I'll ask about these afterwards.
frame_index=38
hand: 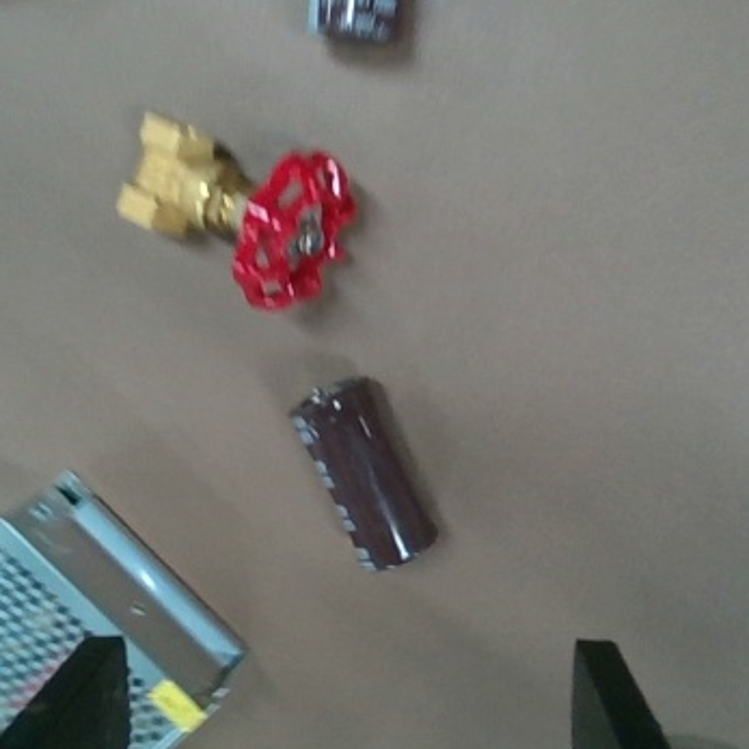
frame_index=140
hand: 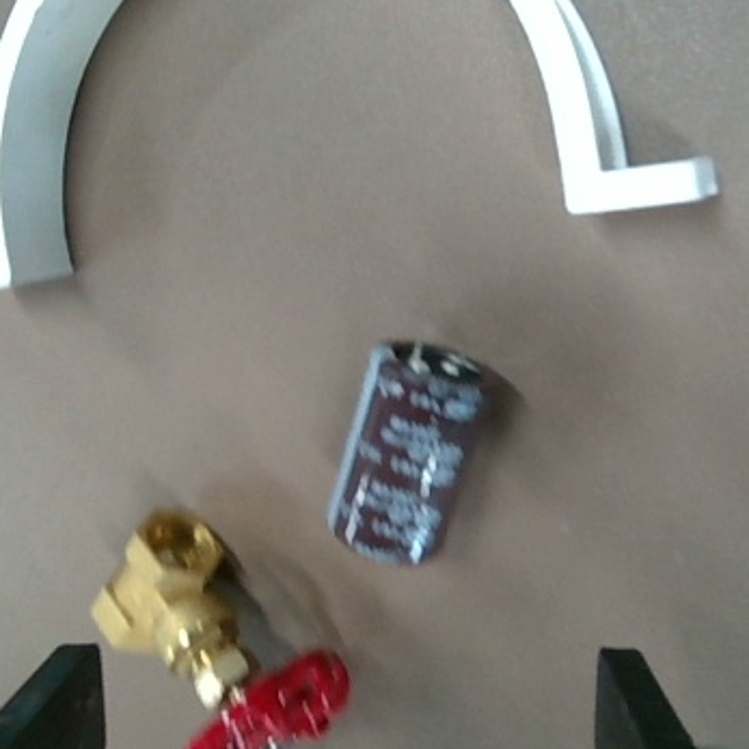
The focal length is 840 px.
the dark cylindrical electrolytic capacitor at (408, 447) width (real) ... 0.03 metres.
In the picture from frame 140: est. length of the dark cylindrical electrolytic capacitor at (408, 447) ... 0.05 metres.
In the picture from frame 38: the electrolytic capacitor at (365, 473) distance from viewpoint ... 0.28 metres.
